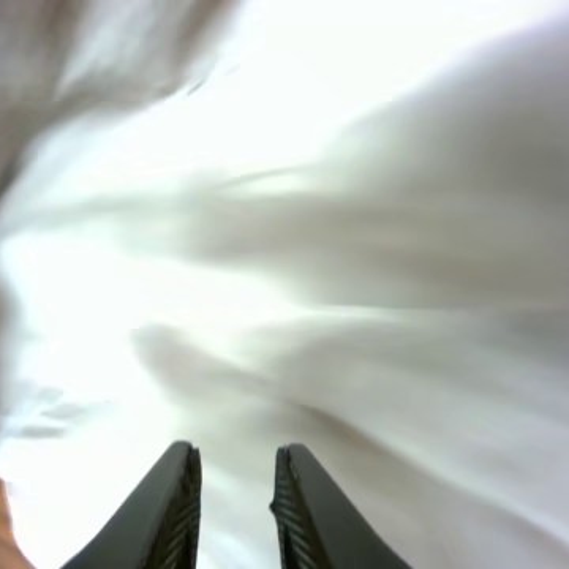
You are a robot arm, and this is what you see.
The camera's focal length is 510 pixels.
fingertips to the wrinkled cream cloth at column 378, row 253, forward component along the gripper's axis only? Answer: 79 millimeters
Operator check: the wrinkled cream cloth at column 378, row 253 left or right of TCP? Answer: right
